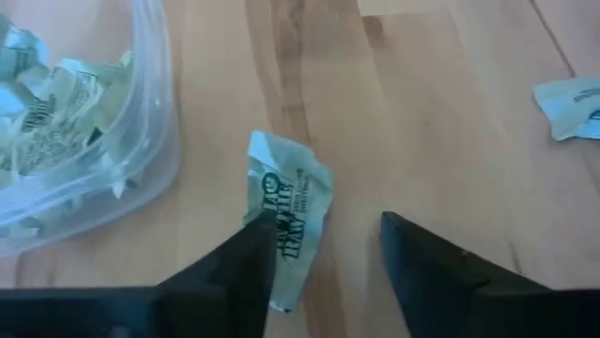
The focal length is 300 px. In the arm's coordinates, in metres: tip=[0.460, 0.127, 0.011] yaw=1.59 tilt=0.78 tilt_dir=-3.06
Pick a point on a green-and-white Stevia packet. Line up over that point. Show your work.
Green-and-white Stevia packet: pixel (291, 183)
Where the gripper would land: (330, 225)
Gap right in the picture ≈ -0.013 m
Gap up in the picture ≈ 0.009 m
Picture right, in the arm's axes = (cos(yaw), sin(yaw)) = (cos(1.59), sin(1.59)) = (-0.019, 1.000)
Picture up, in the arm's axes = (-sin(yaw), cos(yaw)) = (-1.000, -0.019)
Move = gap right × picture right + gap up × picture up = -0.013 × (-0.019, 1.000) + 0.009 × (-1.000, -0.019) = (-0.009, -0.013) m
New position = tip + move = (0.460, 0.127) + (-0.009, -0.013) = (0.451, 0.114) m
Length of the move = √((-0.009)² + (-0.013)²) = 0.016 m
Lined up already (within 0.02 m)? 0.016 < 0.02, so yes
